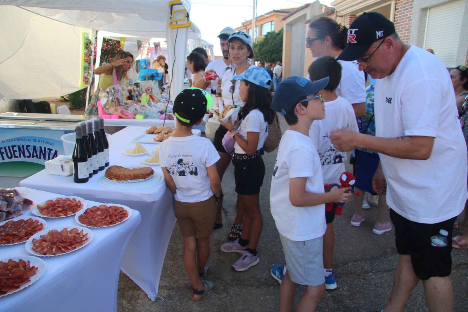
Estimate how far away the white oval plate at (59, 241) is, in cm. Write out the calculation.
Edges: (25, 248), (92, 234)
Physical size ~ 33.5 cm
Apparent size = sqrt((92 - 25)**2 + (248 - 234)**2) = 68 px
Focal length ~ 290 px
Distance = focal length * physical size / apparent size = 290 * 33.5 / 68 = 142.9 cm
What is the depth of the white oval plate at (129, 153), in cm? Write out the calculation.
Edges: (123, 151), (146, 153)
Physical size ~ 22.9 cm
Apparent size = sqrt((146 - 123)**2 + (153 - 151)**2) = 23 px
Distance = focal length * physical size / apparent size = 290 * 22.9 / 23 = 288.7 cm
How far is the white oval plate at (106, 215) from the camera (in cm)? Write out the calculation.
Edges: (75, 219), (131, 211)
Physical size ~ 32.3 cm
Apparent size = sqrt((131 - 75)**2 + (219 - 211)**2) = 57 px
Distance = focal length * physical size / apparent size = 290 * 32.3 / 57 = 164.3 cm
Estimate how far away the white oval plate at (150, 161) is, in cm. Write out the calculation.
Edges: (141, 160), (159, 160)
Physical size ~ 15.4 cm
Apparent size = 159 - 141 = 18 px
Distance = focal length * physical size / apparent size = 290 * 15.4 / 18 = 248.1 cm
